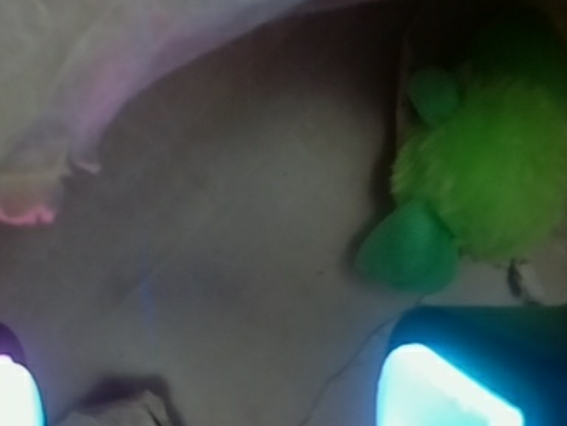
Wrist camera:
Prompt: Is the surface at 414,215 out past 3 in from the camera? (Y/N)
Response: Y.

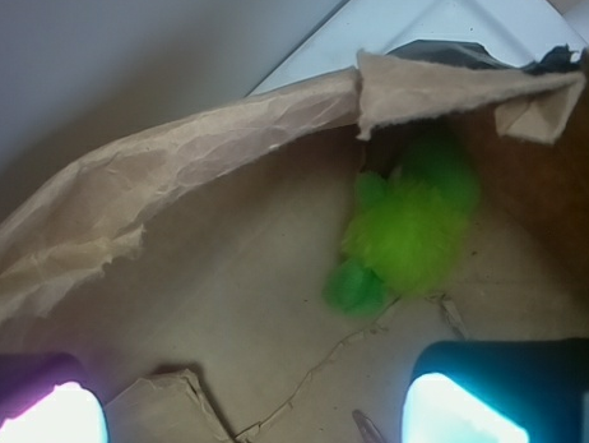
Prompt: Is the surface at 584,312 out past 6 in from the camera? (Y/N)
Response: Y.

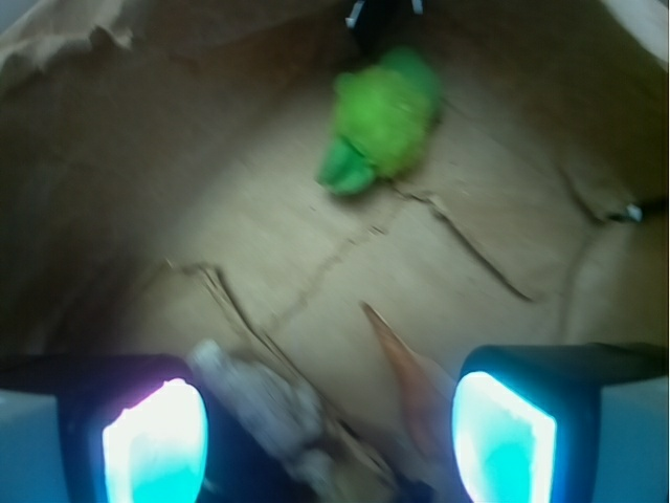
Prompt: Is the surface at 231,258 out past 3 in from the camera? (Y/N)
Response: Y.

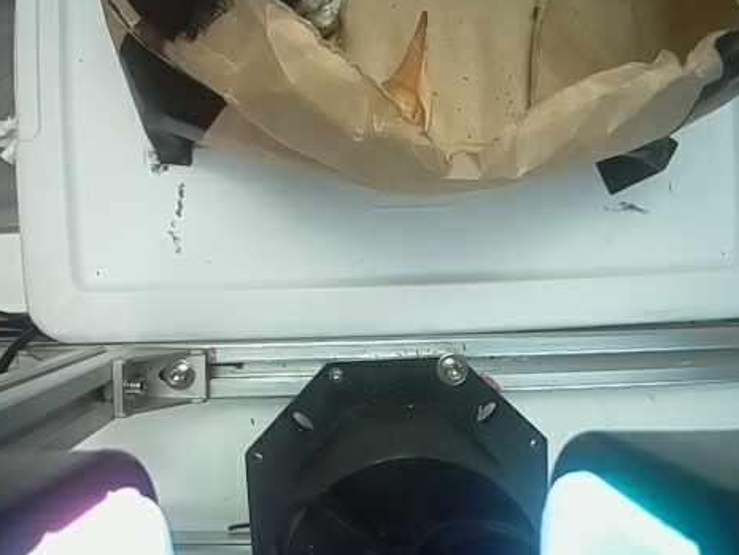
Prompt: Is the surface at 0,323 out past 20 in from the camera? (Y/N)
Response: N.

